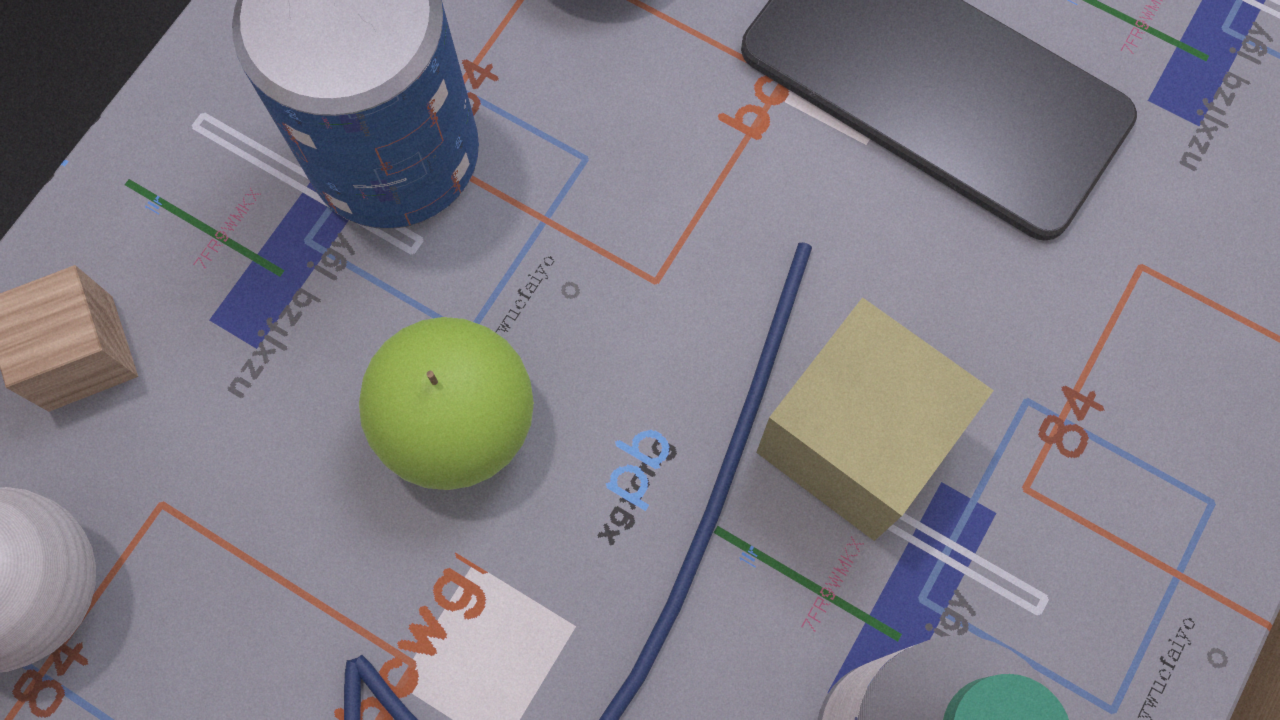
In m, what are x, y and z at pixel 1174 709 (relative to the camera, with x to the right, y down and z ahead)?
(0.202, 0.132, 0.487)

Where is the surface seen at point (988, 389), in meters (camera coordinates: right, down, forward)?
(0.125, 0.011, 0.463)

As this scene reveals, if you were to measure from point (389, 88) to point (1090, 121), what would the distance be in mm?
297

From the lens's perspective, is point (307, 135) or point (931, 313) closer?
point (307, 135)

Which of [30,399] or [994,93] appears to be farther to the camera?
[994,93]

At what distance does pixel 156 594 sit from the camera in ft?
1.64

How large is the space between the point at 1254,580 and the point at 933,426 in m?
0.15

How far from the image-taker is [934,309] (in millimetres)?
533

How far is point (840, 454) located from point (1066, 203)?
6.55 inches

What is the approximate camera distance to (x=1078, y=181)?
0.54 meters

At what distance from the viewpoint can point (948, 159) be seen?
0.54 metres

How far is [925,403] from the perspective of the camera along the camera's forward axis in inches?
18.19

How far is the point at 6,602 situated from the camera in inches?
17.39

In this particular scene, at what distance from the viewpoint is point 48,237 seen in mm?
544

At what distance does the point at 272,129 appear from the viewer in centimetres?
55.8

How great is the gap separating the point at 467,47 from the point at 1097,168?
276 millimetres

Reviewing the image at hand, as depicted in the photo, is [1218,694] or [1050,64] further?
[1050,64]
